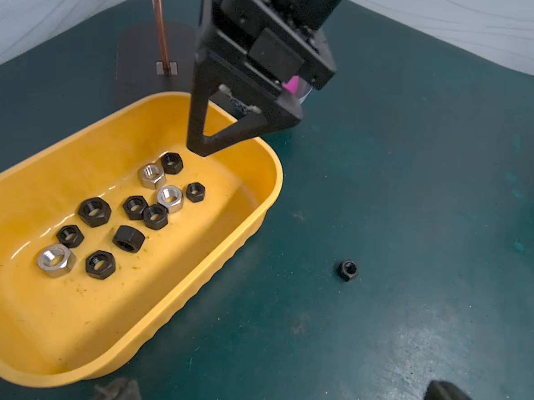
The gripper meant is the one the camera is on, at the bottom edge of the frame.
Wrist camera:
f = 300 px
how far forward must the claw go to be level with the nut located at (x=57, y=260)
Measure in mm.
160 mm forward.
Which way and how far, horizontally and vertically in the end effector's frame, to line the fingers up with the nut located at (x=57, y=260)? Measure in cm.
Shift 19.5 cm left and 5.5 cm down.
